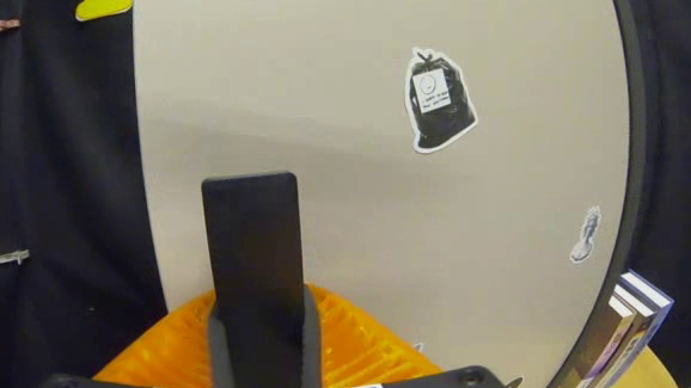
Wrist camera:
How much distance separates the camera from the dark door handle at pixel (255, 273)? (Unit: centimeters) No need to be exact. Approx. 12 centimeters
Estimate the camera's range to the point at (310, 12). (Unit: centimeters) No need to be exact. Approx. 12 centimeters
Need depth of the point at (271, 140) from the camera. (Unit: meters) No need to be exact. Approx. 0.13 meters
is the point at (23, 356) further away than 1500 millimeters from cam No
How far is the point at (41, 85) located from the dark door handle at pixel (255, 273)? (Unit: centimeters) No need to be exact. Approx. 84 centimeters
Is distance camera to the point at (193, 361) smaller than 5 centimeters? No
